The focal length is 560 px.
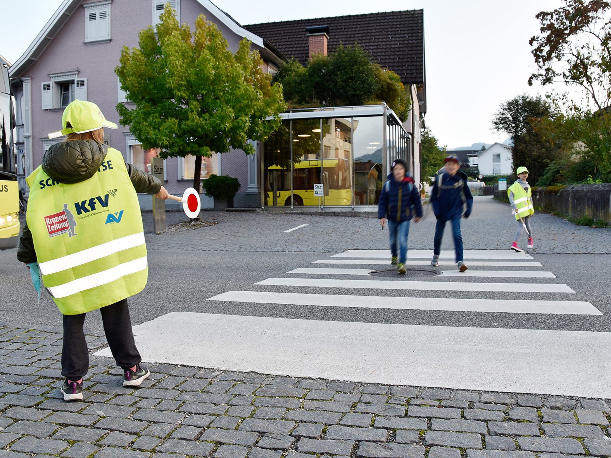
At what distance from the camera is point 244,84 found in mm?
18141

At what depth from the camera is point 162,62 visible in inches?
700

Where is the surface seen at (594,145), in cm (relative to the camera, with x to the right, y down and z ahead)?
(875, -254, 1706)

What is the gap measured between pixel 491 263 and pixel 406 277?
89.0 inches

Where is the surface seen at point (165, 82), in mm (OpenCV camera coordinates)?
(-4367, -4585, 17641)

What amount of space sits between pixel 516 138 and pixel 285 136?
23.8 m

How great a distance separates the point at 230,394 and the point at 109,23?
27.5 meters

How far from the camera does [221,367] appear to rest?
400cm

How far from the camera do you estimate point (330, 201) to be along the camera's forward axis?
71.2 feet

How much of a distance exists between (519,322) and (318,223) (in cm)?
1317

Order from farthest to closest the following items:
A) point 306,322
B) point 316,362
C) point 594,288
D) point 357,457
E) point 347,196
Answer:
point 347,196 → point 594,288 → point 306,322 → point 316,362 → point 357,457

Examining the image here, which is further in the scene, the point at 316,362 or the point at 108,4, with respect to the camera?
the point at 108,4

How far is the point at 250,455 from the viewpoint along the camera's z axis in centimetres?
269

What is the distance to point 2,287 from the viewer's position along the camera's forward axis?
8.12 metres

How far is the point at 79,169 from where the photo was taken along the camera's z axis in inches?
128

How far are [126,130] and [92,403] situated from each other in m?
25.0

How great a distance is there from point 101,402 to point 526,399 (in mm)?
2523

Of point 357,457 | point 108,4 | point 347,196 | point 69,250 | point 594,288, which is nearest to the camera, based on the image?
point 357,457

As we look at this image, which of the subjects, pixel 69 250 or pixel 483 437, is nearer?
pixel 483 437

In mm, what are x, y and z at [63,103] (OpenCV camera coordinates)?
(-12227, -6354, 28516)

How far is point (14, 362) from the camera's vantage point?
13.9 feet

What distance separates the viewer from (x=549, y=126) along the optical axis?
19688 mm

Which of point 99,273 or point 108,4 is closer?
point 99,273
